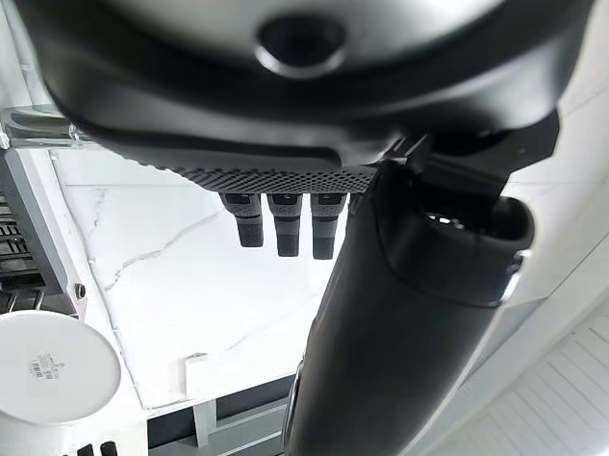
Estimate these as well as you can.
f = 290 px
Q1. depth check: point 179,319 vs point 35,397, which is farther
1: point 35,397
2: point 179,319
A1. 2

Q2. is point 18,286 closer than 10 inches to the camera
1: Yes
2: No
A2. 2

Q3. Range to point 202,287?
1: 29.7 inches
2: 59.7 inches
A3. 1

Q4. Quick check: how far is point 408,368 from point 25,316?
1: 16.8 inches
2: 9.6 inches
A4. 1

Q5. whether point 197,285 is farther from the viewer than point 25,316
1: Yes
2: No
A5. 1

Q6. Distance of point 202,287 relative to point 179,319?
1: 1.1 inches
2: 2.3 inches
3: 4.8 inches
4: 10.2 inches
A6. 3

